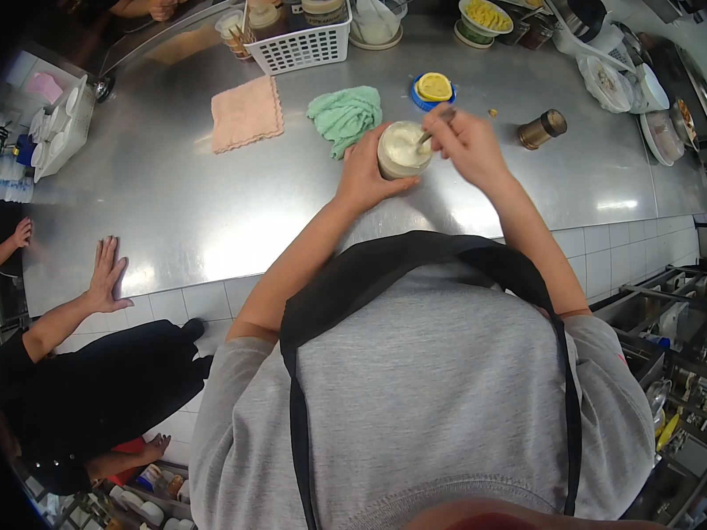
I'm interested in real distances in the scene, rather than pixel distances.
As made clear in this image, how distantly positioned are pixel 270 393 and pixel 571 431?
19.6 centimetres

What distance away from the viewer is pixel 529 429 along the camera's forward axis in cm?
11.4

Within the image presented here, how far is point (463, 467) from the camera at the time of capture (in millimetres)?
113

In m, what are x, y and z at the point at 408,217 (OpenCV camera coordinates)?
(0.084, -0.074, 0.408)

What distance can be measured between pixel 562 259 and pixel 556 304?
0.188 ft

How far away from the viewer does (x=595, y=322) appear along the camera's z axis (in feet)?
0.665

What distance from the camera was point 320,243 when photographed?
1.131ft

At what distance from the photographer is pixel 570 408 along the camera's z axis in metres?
0.114

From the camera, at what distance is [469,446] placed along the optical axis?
0.121 meters

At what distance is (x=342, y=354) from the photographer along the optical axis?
164mm

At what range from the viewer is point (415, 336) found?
0.170 metres

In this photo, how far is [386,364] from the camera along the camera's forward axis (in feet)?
0.525

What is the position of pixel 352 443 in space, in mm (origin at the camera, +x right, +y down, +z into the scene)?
(-3, 102, 131)

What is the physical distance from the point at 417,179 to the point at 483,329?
9.95 inches

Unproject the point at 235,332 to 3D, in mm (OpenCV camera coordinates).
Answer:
(-138, 77, 288)

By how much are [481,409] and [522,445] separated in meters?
0.038
